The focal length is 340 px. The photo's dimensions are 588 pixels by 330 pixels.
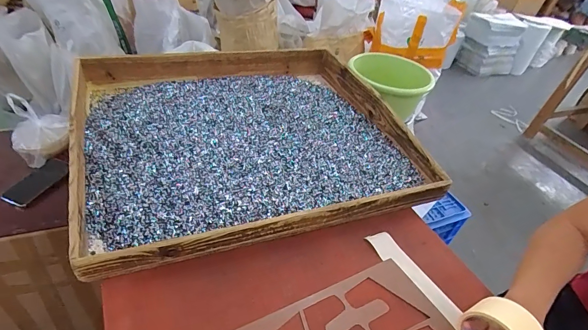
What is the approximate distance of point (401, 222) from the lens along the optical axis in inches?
26.75

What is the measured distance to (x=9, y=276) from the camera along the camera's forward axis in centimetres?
74.7

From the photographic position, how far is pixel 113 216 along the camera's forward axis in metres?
0.549

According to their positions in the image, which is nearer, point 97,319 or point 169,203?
point 169,203

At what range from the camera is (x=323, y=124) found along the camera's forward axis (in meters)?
0.890

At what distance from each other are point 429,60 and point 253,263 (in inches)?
65.51

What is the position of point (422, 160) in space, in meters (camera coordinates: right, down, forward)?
(0.285, -0.009, 0.784)

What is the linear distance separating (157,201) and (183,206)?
4.9 centimetres

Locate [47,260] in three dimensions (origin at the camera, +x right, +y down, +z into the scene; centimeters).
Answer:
(-59.7, 23.0, 76.6)

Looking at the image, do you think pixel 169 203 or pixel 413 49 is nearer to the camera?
pixel 169 203

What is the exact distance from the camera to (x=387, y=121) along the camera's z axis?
2.850ft

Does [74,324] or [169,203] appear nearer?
[169,203]

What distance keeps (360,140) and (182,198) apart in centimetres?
46.4

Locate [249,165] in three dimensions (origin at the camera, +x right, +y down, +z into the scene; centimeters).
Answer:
(-9.7, 0.1, 71.8)

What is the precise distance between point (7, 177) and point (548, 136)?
2.813 meters

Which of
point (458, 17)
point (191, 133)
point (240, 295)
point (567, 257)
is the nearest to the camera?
point (240, 295)

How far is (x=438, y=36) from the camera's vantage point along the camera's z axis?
69.15 inches

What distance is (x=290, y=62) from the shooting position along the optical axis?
3.529 ft

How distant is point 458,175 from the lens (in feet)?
6.368

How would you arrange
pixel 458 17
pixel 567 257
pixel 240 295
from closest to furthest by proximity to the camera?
1. pixel 240 295
2. pixel 567 257
3. pixel 458 17

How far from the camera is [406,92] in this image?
3.884 ft

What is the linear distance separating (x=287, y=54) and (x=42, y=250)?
0.846m

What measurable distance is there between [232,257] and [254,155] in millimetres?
256
